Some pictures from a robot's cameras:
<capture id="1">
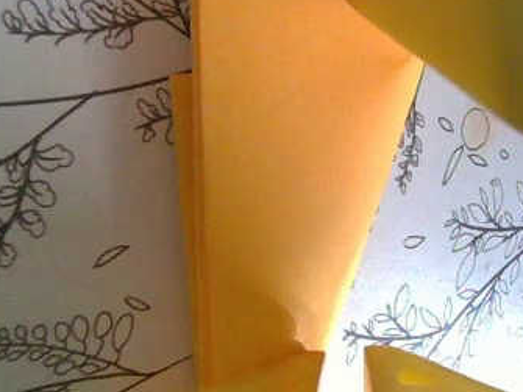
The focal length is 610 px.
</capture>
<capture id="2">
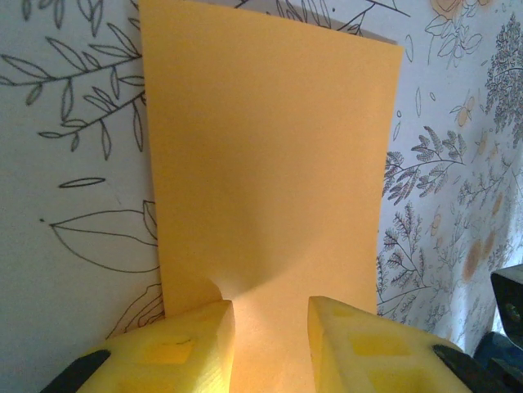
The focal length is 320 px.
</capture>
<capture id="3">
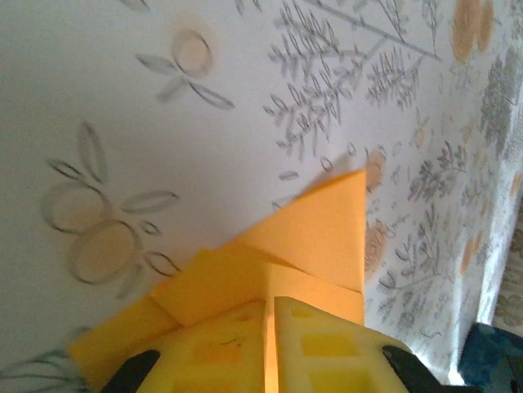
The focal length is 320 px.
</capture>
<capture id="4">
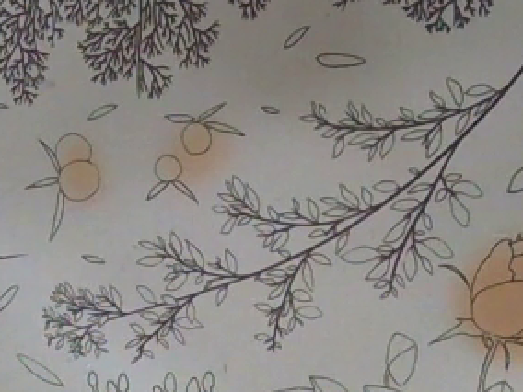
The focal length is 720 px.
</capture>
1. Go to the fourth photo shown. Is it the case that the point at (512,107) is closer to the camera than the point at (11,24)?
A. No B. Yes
B.
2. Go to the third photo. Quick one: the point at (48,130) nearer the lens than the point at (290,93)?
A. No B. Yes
B.
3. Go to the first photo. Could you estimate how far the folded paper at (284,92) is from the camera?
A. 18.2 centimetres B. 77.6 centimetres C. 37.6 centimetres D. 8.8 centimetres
D.
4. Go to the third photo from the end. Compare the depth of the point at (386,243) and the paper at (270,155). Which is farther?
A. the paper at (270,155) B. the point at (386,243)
B.
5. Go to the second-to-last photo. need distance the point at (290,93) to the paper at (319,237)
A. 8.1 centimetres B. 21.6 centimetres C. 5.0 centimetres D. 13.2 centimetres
C.
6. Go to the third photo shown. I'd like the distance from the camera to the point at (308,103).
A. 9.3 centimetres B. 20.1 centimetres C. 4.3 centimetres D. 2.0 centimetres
A.
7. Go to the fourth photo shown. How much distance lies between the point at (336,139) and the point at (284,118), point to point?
1.1 centimetres
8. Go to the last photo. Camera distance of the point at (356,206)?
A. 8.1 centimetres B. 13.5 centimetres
B.
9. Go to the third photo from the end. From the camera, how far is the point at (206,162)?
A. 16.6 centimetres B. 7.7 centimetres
B.
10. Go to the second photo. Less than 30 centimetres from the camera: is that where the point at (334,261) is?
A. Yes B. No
A.
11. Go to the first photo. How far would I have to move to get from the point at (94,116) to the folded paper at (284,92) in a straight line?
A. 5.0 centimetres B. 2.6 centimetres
B.
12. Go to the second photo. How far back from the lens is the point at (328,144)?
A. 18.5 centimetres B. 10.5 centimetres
B.
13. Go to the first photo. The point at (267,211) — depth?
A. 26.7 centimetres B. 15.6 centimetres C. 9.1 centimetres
C.
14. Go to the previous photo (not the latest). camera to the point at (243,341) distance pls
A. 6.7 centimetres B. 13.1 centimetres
A.
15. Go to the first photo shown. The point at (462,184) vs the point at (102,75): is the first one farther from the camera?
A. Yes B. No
A.
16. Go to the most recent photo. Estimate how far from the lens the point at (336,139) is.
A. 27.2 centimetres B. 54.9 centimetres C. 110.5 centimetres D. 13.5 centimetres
D.
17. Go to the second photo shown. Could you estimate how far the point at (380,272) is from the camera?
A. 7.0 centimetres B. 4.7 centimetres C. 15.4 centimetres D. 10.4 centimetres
C.
